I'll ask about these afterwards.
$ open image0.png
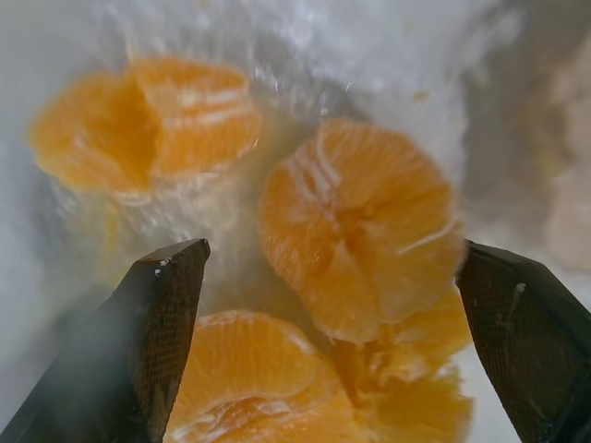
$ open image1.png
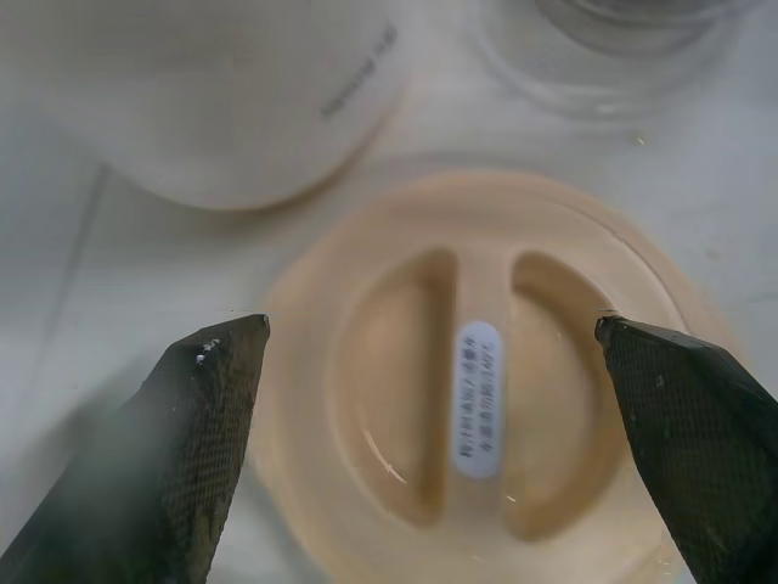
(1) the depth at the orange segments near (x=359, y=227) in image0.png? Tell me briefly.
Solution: 9.6 cm or so.
